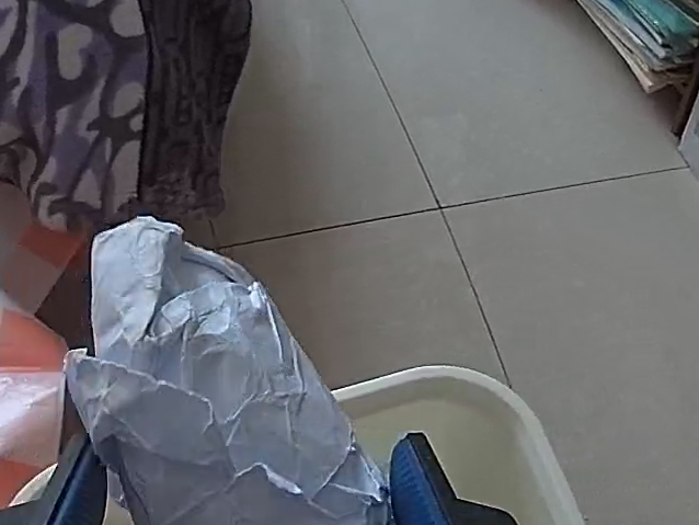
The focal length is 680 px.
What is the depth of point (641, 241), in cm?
60.9
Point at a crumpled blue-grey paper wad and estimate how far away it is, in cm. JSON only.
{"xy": [241, 502], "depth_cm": 10.1}
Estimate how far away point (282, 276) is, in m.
0.638
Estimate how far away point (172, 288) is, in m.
0.115
